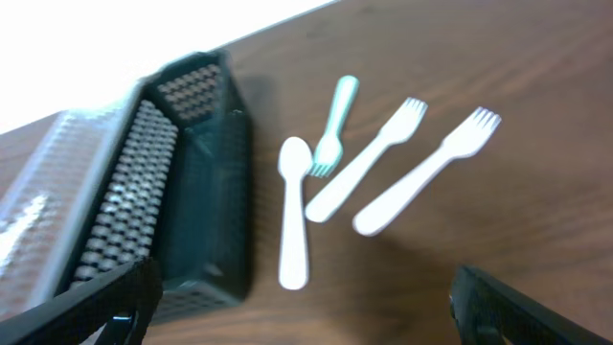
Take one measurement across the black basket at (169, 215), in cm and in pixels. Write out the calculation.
True size ≈ 15.2 cm
Edges: (110, 160), (247, 214)
Apparent size = √((247 - 110)² + (214 - 160)²) = 147 px
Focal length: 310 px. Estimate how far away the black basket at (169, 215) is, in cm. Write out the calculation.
Distance = focal length × true size / apparent size = 310 × 15.2 / 147 = 32.1 cm
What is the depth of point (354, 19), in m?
0.48
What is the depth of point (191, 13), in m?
0.55
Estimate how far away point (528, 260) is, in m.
0.21
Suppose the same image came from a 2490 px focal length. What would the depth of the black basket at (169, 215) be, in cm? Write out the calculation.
Distance = focal length × true size / apparent size = 2490 × 15.2 / 147 = 257.5 cm
